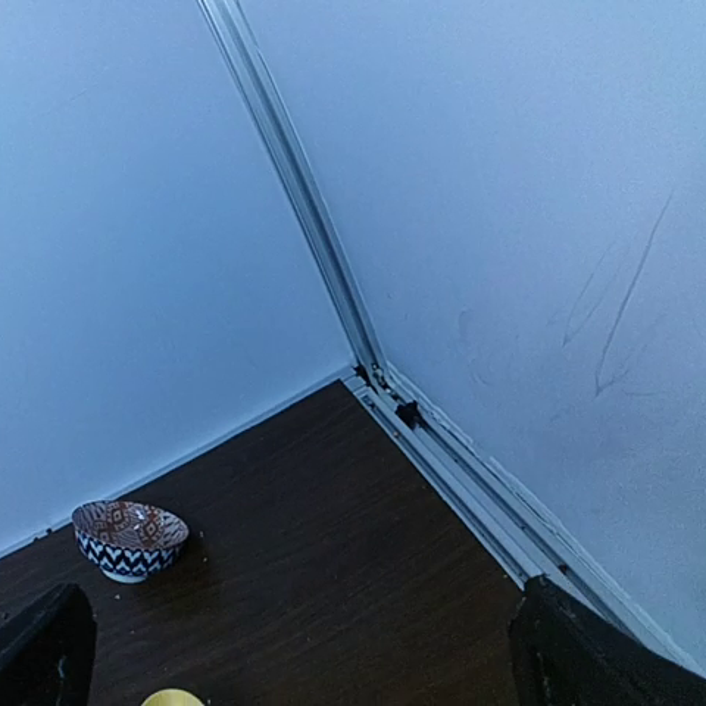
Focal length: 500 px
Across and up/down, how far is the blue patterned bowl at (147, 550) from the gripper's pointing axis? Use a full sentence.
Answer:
The alignment correction needed for the blue patterned bowl at (147, 550) in the gripper frame is 0.132 m to the left and 0.239 m down.
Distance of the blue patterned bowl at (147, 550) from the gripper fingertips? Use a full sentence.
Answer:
The gap from the gripper tips to the blue patterned bowl at (147, 550) is around 0.362 m.
